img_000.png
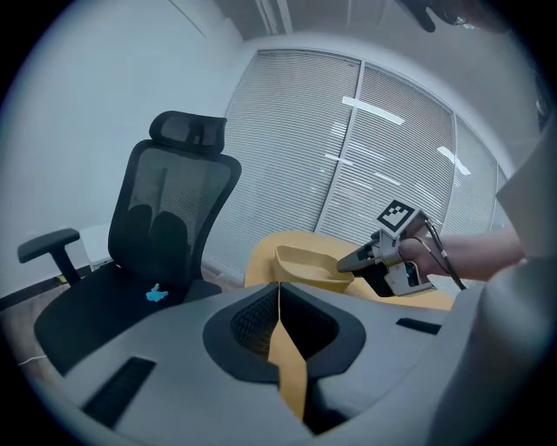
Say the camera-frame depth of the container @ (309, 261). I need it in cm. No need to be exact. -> 31
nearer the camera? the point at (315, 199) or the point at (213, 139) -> point at (213, 139)
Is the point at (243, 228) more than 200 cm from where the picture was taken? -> no
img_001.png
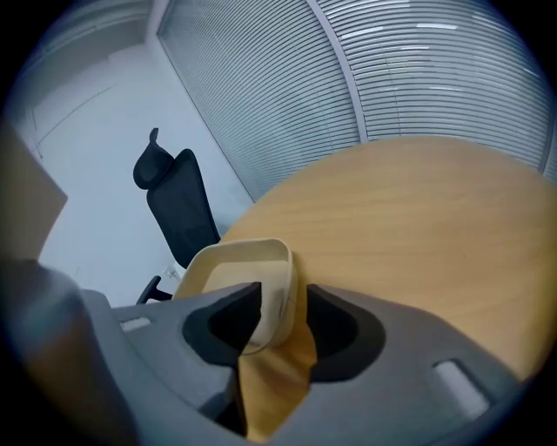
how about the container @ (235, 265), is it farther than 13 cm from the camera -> yes
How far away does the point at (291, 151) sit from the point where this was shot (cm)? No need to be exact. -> 82
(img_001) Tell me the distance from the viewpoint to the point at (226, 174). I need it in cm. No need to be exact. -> 126
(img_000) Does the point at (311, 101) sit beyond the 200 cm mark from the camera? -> no
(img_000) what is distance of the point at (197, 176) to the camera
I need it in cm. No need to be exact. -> 46
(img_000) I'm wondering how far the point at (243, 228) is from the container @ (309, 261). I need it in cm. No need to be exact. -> 96
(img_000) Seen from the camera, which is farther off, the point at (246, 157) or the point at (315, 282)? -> point at (246, 157)
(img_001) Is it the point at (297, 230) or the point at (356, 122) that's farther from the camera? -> point at (356, 122)
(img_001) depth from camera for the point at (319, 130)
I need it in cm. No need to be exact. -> 62
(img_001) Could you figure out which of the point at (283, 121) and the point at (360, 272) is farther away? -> point at (283, 121)
